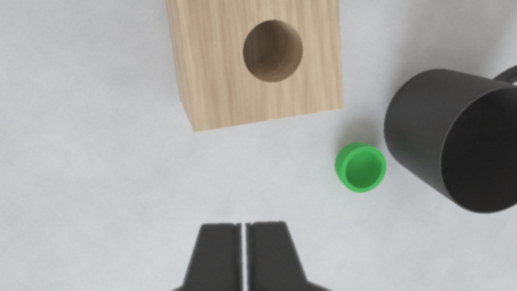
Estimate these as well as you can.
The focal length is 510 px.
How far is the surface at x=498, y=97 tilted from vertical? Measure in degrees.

About 1 deg.

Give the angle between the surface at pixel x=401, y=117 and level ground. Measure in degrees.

About 88 deg.

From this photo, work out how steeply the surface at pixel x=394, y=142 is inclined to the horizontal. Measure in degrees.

About 88 deg.

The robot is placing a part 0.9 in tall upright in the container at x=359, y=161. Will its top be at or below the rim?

No.

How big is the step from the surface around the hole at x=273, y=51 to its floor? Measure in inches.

About 1.9 in.

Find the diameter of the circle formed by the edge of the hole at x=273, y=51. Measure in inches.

About 1.1 in.

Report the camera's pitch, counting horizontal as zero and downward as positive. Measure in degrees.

About 68 deg.

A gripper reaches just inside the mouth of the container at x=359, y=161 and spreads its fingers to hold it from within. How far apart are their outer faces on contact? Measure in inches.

About 1.0 in.

